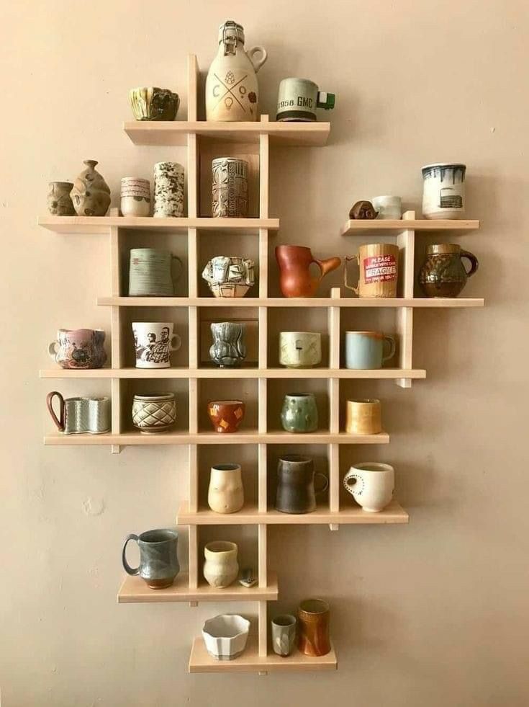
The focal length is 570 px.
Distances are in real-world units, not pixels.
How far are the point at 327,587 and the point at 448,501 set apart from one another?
32 centimetres

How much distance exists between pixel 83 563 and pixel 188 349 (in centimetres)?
51

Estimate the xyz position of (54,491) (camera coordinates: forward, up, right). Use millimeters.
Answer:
(1185, -287, -437)

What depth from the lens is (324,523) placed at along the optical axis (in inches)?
43.9

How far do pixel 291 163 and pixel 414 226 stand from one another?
0.29m

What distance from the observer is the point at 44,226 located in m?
1.07

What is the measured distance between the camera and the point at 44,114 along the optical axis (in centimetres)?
115

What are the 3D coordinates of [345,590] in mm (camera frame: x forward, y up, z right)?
(1214, -505, 173)

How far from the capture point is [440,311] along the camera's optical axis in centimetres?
118

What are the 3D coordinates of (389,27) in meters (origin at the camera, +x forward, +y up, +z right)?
(1.15, 0.66, 0.25)

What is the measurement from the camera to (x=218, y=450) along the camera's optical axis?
3.88 feet

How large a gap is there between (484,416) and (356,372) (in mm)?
326

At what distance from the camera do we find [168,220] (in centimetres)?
107

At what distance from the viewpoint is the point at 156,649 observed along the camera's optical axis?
1.21 m

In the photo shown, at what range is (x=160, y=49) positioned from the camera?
114cm

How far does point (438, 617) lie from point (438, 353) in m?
0.57

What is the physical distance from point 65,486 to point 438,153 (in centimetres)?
103

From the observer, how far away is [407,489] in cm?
120
